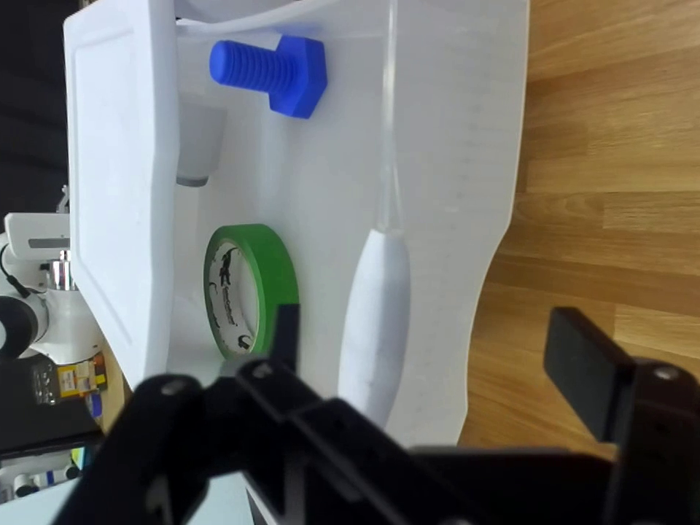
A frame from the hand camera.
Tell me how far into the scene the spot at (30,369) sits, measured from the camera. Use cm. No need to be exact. 190 cm
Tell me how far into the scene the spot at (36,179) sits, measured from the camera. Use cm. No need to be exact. 183 cm
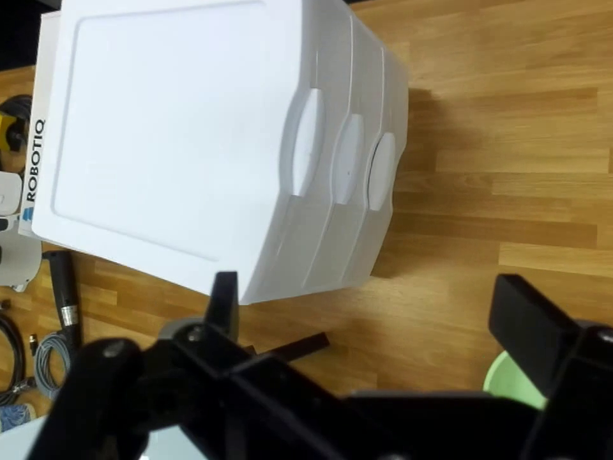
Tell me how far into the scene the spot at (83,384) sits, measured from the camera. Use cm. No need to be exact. 9 cm
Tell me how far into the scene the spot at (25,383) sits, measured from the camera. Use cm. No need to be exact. 103 cm
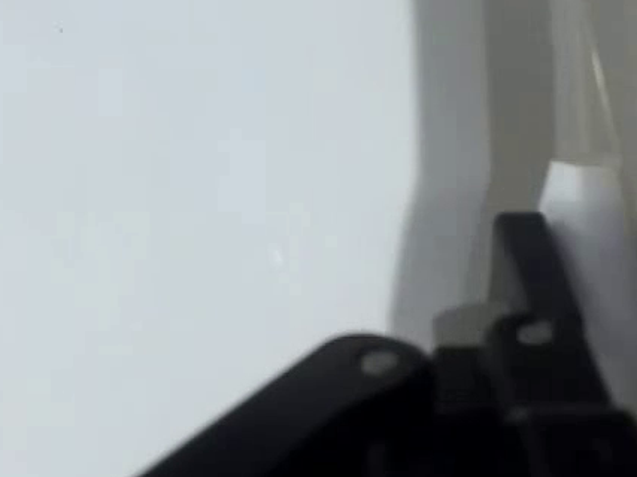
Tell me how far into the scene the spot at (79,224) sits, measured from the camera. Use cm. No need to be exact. 32 cm
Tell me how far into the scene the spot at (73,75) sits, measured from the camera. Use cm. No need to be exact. 32 cm
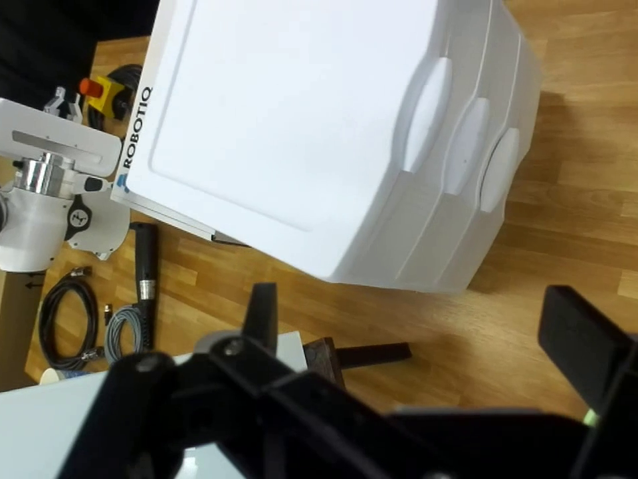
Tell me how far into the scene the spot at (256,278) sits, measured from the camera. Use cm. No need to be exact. 84 cm
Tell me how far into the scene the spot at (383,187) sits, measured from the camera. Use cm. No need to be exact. 36 cm
